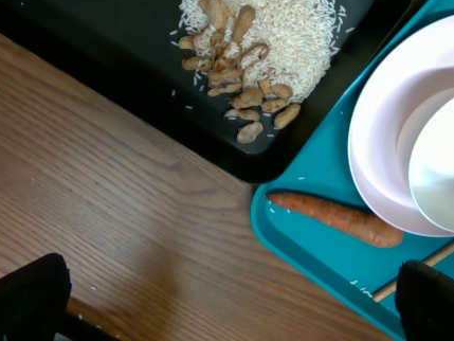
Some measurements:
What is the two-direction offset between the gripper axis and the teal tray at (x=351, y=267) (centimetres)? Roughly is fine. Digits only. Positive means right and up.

12, -18

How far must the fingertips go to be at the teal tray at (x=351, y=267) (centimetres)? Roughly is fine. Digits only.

28

